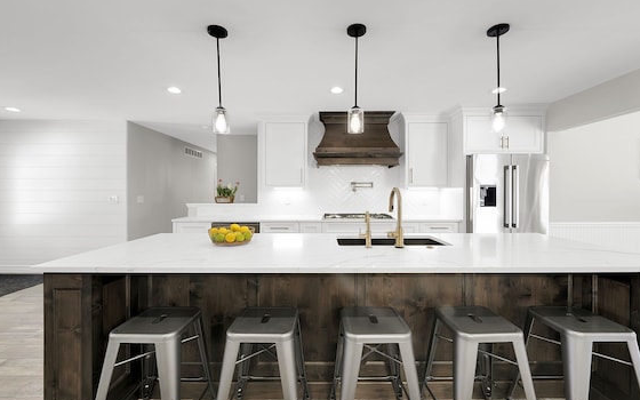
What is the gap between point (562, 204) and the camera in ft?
14.8

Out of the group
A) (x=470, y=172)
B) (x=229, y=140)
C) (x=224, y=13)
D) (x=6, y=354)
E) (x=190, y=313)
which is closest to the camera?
(x=190, y=313)

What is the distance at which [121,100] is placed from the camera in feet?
13.7

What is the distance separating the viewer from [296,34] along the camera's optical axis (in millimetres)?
2445

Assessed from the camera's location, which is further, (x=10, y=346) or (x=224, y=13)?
(x=10, y=346)

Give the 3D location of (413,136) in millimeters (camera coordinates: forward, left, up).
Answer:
(4681, -1245, 842)

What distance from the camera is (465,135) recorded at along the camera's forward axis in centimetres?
427

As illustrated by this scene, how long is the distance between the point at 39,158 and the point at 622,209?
8.10m

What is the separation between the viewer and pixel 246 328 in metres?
1.60

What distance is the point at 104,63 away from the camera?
9.98 feet

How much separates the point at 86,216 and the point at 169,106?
7.48 ft

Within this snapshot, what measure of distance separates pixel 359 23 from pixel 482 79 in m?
1.64

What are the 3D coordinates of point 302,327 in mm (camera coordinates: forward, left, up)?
(2034, 99, -733)

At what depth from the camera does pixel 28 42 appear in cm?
268

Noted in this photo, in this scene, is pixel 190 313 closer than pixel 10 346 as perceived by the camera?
Yes

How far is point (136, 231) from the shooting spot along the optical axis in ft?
18.4

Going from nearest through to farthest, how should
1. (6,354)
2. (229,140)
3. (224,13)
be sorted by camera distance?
(224,13) < (6,354) < (229,140)

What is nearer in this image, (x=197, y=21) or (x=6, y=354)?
(x=197, y=21)

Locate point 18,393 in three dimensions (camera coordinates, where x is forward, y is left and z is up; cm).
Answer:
(218, 179, -115)

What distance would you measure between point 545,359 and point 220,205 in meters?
4.21

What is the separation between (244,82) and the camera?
3.49 meters

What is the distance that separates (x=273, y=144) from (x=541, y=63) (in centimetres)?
313

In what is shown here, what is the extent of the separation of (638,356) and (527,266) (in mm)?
621
